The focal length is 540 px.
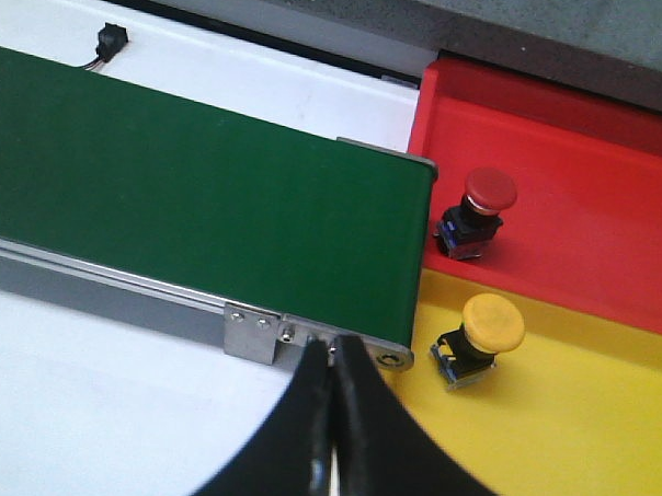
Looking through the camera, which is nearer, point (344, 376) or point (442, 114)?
point (344, 376)

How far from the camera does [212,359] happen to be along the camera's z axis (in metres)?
0.362

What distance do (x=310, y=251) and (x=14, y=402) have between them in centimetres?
19.8

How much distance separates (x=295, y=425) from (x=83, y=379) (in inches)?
12.04

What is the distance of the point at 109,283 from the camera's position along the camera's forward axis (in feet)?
1.060

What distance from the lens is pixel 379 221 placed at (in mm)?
358

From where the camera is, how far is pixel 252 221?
34.3 centimetres

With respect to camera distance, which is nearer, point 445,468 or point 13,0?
point 445,468

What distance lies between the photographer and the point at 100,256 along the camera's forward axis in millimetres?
312

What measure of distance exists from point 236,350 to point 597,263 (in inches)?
12.04

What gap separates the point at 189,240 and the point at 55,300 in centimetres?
11.4

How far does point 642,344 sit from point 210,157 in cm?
33.3

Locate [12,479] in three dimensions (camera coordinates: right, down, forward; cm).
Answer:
(-17.7, 12.8, 30.6)

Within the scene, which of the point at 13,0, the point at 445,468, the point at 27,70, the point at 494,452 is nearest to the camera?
the point at 445,468

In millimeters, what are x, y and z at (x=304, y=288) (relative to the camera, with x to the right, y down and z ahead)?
(-16, 24, 322)

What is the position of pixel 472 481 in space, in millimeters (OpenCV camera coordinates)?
(17, 28, 67)

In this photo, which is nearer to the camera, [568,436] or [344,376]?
[344,376]

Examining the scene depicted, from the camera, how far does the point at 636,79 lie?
0.476m

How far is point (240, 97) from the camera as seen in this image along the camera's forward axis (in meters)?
0.505

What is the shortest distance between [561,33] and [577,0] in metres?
0.066

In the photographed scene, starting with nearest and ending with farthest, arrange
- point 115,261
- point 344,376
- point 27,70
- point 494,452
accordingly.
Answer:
1. point 344,376
2. point 115,261
3. point 494,452
4. point 27,70

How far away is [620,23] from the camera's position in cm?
49.8

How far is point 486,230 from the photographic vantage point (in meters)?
0.400
